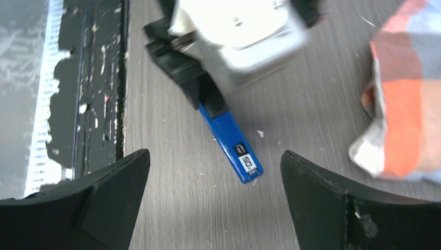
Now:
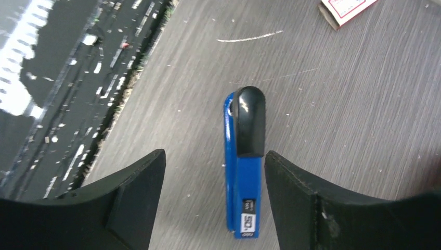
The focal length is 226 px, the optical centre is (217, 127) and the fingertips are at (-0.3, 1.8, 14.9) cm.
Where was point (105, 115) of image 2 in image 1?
[115, 151]
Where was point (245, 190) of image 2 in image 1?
[232, 140]
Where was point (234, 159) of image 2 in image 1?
[212, 122]
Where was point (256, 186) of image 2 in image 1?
[237, 132]
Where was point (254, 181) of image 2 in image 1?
[233, 129]
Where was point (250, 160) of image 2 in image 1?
[222, 116]
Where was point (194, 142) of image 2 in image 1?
[185, 134]
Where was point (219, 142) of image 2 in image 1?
[203, 125]
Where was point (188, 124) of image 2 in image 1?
[175, 125]
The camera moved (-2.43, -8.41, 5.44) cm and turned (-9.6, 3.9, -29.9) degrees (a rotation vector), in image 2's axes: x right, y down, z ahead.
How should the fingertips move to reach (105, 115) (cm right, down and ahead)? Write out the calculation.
Same point in image 1: (115, 151)
Lens distortion: small
Without the rotation = (115, 151) rotated by (9.6, -3.9, 29.9) degrees = (106, 54)
Disparity in y = 54 - 115 = -61 px
Pixels from centre = 54 - 127 = -73 px
Depth = (focal length * move down - pixels from centre * move ahead) / disparity = (226 * (-8.41) - (-73) * 5.44) / (-61) = (-1900.66 - (-397.12)) / (-61) = -1503.54 / (-61) = 24.6 cm
Right of the camera ≈ -12.4 cm
Down from the camera ≈ -1.3 cm
Offset = (right, down, depth) - fingertips = (-12.4, -1.3, 24.6) - (-0.3, 1.8, 14.9) = (-12.1, -3.1, 9.7) cm
Between the fingers? no
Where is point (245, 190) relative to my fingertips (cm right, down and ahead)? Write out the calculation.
Same point in image 1: (232, 140)
Lens distortion: small
Without the rotation = (232, 140) rotated by (9.6, -3.9, 29.9) degrees = (218, 106)
Disparity in y = 106 - 190 = -84 px
Pixels from centre = 106 - 127 = -21 px
Depth = (focal length * move down - pixels from centre * move ahead) / disparity = (226 * (-8.41) - (-21) * 5.44) / (-84) = (-1900.66 - (-114.24)) / (-84) = -1786.42 / (-84) = 21.3 cm
Right of the camera = (x - centre x) * depth / focal length = (245 - 217) * 21.3 / 226 = 2.6 cm
Down from the camera = (y - centre y) * depth / focal length = (190 - 127) * 21.3 / 226 = 5.9 cm
Offset = (right, down, depth) - fingertips = (2.6, 5.9, 21.3) - (-0.3, 1.8, 14.9) = (2.9, 4.1, 6.4) cm
Between the fingers? no
